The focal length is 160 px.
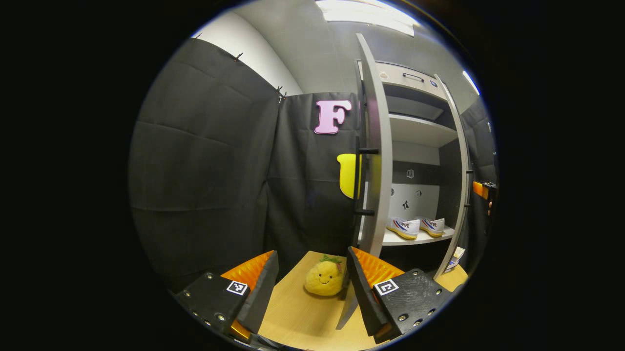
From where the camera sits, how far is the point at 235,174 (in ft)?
3.348

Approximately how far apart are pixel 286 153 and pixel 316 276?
42.35 inches

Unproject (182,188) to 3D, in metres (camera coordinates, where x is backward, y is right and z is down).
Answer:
(-0.642, -0.719, 0.069)

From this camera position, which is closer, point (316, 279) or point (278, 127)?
point (316, 279)

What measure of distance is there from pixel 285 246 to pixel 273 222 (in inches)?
10.73

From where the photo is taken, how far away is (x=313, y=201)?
1181 mm

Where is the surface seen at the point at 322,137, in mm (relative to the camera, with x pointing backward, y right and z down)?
(-1231, 84, -369)

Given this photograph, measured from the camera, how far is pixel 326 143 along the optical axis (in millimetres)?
1210

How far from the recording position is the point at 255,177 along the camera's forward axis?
3.979 feet

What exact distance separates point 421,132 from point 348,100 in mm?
881

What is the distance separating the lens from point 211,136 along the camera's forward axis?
2.657 feet

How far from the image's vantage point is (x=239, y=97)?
0.969 m

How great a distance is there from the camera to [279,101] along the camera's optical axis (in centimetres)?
141.4

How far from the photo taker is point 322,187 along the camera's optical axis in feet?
3.851

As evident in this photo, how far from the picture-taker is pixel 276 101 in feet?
4.549

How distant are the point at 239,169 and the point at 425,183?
4.071 ft

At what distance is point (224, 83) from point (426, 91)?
3.998 ft

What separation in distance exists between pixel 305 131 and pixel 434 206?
1.186m

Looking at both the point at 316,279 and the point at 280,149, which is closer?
the point at 316,279

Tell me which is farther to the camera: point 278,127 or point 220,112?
point 278,127

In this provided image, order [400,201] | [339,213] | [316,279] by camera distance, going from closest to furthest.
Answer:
[316,279], [400,201], [339,213]

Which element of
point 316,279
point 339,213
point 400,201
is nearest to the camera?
point 316,279

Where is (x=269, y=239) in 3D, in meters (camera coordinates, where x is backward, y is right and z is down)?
(-1.292, -0.391, 0.651)
